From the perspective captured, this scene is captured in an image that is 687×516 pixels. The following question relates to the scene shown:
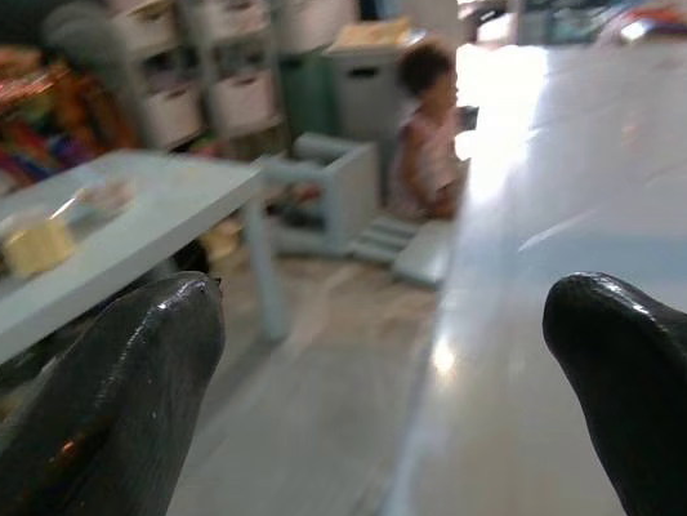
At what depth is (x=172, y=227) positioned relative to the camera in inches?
36.97

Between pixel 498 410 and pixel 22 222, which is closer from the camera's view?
pixel 498 410

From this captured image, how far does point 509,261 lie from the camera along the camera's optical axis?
0.240 metres

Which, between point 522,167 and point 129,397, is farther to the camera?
point 522,167

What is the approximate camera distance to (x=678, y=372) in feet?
0.224

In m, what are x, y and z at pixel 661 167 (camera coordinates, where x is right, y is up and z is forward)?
(0.199, 0.057, 0.325)

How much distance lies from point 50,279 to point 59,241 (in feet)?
0.219

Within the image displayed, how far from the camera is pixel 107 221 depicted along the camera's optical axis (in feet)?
3.235

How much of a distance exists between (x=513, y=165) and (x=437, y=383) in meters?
0.212

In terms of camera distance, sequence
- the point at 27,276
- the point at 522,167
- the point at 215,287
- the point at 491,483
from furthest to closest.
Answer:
the point at 27,276 → the point at 522,167 → the point at 491,483 → the point at 215,287

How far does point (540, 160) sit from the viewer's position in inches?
13.84

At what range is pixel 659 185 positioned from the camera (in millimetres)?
302

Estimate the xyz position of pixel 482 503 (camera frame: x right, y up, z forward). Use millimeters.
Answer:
(37, -66, 138)

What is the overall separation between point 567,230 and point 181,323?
23.0 centimetres

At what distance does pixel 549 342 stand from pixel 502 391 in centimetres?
7.4

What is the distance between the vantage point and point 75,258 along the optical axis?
882mm

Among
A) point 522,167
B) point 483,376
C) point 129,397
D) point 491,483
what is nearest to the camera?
point 129,397

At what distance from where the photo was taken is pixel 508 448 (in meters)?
0.152

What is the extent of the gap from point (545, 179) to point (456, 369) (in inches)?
7.21

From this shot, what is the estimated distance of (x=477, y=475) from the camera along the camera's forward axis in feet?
0.479

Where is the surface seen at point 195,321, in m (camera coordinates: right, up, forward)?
(-0.025, -0.011, 0.087)

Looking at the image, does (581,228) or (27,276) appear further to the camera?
(27,276)

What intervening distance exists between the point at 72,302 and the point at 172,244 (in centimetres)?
19.1
